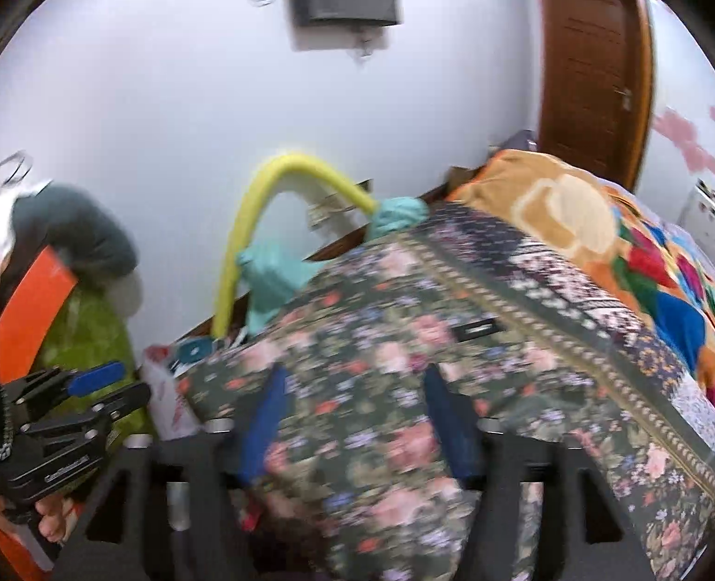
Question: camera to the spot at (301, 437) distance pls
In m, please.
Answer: The camera is separated from the spot at (301, 437) by 0.274 m.

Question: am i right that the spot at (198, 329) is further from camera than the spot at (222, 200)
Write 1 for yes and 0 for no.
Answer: 1

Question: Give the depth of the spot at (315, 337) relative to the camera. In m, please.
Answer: The spot at (315, 337) appears at a camera distance of 0.367 m.

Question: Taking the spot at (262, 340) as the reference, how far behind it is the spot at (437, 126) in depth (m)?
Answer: Taking the spot at (262, 340) as the reference, the spot at (437, 126) is farther away by 0.892 m.

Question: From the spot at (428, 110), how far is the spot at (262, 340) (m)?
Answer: The actual distance between the spot at (428, 110) and the spot at (262, 340) is close to 1.318 m.

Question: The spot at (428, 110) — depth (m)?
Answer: The distance between the lens and the spot at (428, 110) is 1.165 m.

